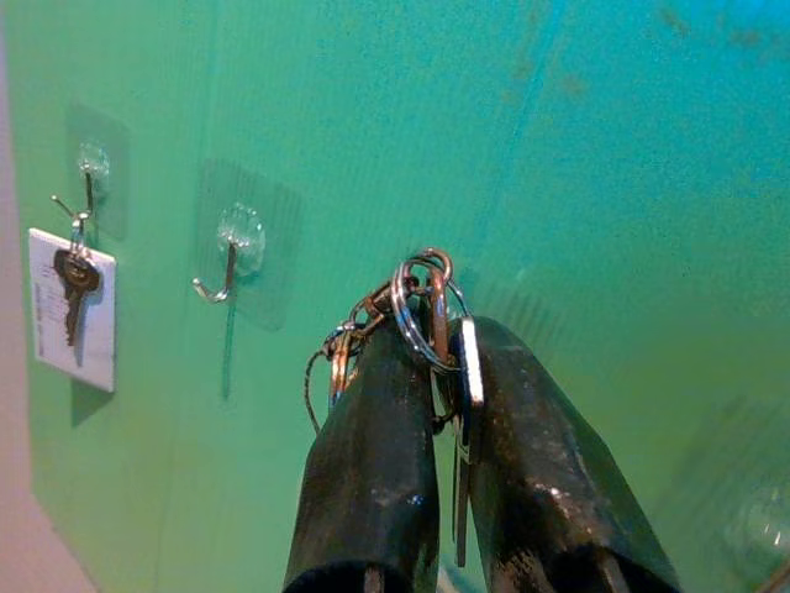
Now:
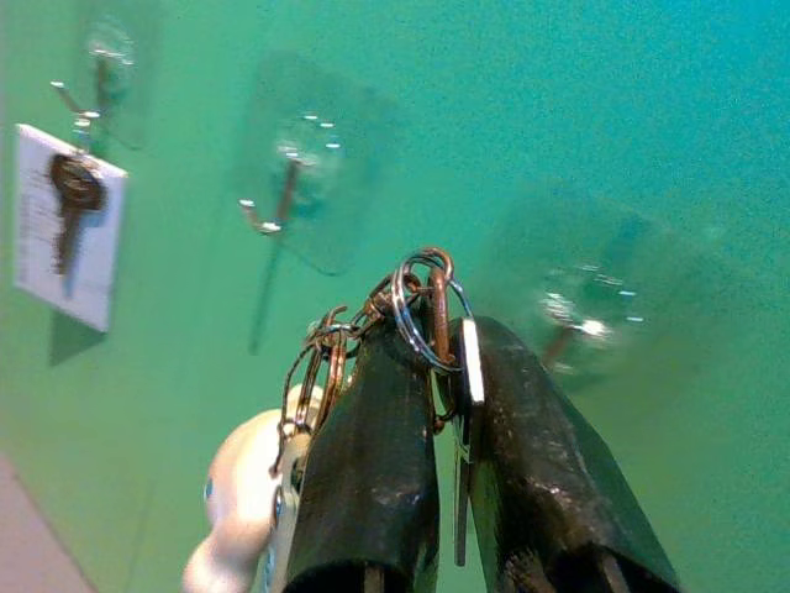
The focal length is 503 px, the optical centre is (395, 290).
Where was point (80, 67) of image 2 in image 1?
[73, 179]
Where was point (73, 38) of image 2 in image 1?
[66, 156]
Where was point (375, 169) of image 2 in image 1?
[291, 245]
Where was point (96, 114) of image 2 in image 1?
[86, 215]
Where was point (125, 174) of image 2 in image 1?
[114, 260]
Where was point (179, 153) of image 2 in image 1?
[152, 241]
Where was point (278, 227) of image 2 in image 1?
[226, 296]
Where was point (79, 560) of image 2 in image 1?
out of view
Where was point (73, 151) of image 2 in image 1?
[72, 246]
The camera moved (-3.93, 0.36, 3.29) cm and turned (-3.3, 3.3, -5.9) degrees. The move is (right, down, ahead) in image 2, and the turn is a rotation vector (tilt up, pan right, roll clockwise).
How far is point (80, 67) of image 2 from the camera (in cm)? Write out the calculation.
In image 1: (73, 179)
Lens distortion: small
Without the rotation = (73, 179) rotated by (3.3, -3.3, 5.9) degrees = (40, 107)
Disparity in x = 40 - 80 = -40 px
Pixels from centre = 40 - 395 = -355 px
Depth = (focal length · move right - pixels from centre · move ahead) / disparity = (503 · (-3.93) - (-355) · 3.29) / (-40) = (-1976.79 - (-1167.95)) / (-40) = -808.84 / (-40) = 20.2 cm
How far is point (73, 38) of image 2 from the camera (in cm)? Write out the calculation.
In image 1: (66, 156)
Lens distortion: small
Without the rotation = (66, 156) rotated by (3.3, -3.3, 5.9) degrees = (34, 81)
Disparity in y = 81 - 38 = 43 px
Pixels from centre = 81 - 290 = -209 px
Depth = (focal length · move down - pixels from centre · move ahead) / disparity = (503 · 0.36 - (-209) · 3.29) / 43 = (181.08 - (-687.61)) / 43 = 868.69 / 43 = 20.2 cm
